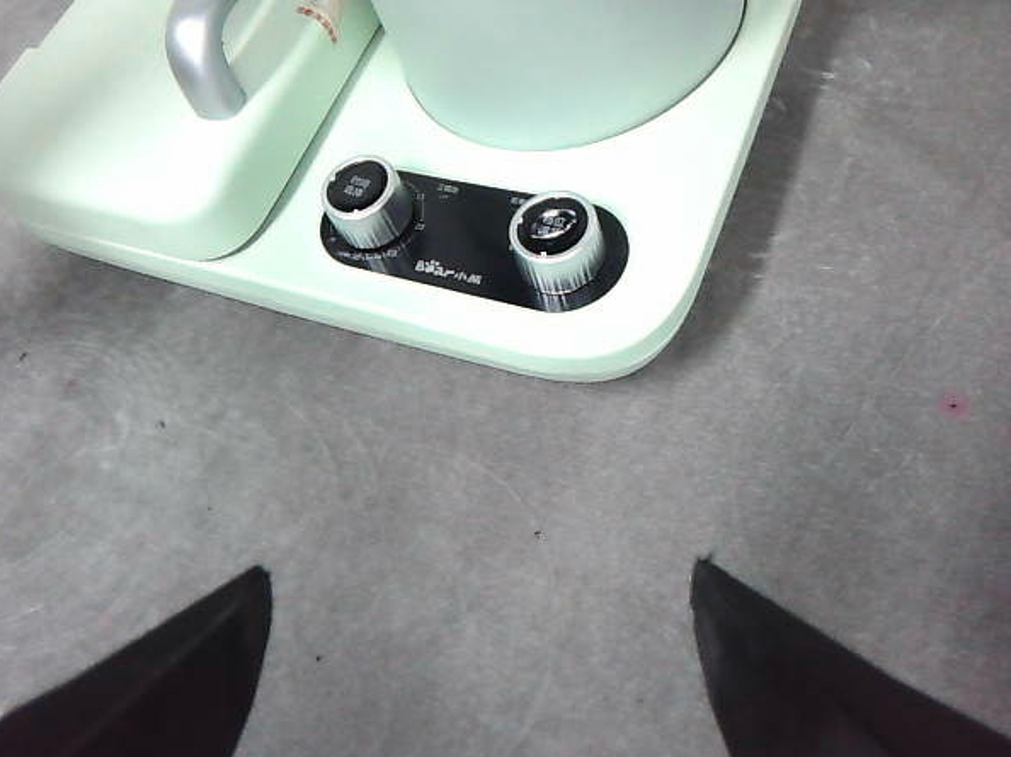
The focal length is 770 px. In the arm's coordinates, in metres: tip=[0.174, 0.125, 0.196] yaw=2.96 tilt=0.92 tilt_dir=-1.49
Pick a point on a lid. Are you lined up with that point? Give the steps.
Lid: at (94, 143)
Spot straight below the gripper: (638, 725)
Gap right in the picture ≈ -0.207 m
Gap up in the picture ≈ 0.236 m
Picture right, in the arm's axes = (cos(yaw), sin(yaw)) = (cos(2.96), sin(2.96)) = (-0.984, 0.181)
Picture up, in the arm's axes = (-sin(yaw), cos(yaw)) = (-0.181, -0.984)
Move = gap right × picture right + gap up × picture up = -0.207 × (-0.984, 0.181) + 0.236 × (-0.181, -0.984) = (0.161, -0.270) m
New position = tip + move = (0.174, 0.125) + (0.161, -0.270) = (0.335, -0.145) m
Length of the move = √(0.161² + (-0.270)²) = 0.314 m
Lined up (within 0.02 m)? 0.314 ≥ 0.02, so no
